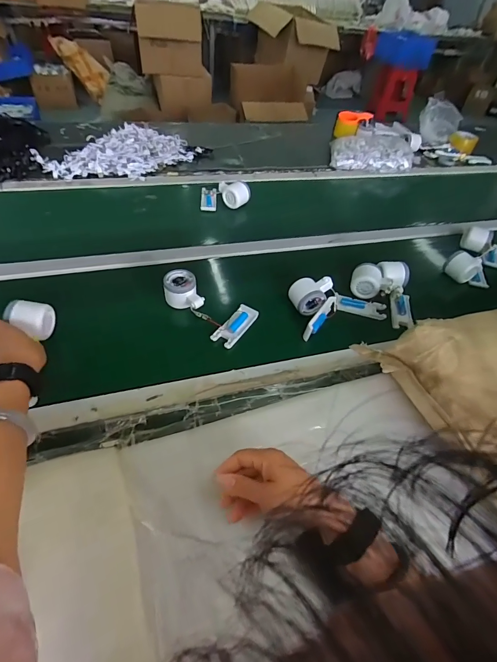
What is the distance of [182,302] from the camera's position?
24.68 inches

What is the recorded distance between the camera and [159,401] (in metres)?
0.516

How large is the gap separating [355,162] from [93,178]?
79.0cm

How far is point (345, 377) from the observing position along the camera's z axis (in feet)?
1.850

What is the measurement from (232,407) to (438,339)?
0.307 metres

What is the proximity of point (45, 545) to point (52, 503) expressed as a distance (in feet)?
0.137

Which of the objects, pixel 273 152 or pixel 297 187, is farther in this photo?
pixel 273 152

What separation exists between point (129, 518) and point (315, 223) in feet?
3.432

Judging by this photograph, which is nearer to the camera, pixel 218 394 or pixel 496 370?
pixel 496 370

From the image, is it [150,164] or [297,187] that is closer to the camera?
[150,164]

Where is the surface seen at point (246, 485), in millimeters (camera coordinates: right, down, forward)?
(-3, 174, 381)

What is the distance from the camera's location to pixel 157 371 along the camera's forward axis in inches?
33.04

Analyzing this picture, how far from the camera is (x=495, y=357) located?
43.3cm

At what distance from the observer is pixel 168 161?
1012 millimetres

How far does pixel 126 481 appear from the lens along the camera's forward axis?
0.432 meters

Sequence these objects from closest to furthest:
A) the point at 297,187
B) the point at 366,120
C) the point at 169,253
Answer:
the point at 169,253 → the point at 297,187 → the point at 366,120

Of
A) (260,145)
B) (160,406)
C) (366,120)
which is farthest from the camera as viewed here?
(260,145)

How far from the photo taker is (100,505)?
15.87 inches

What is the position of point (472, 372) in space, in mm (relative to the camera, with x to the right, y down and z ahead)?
(284, 53, 431)

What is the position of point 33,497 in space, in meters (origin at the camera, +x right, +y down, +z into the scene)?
(-0.239, 0.185, 0.376)

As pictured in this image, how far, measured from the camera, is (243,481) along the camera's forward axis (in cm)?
38.2

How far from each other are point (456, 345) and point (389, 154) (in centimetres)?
88.0

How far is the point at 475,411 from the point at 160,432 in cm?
40.8
